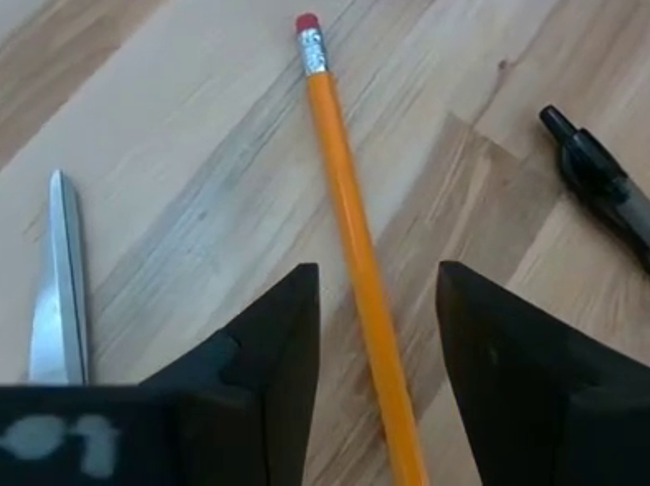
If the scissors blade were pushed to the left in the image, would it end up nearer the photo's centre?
No

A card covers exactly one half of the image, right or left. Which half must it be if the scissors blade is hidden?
Left

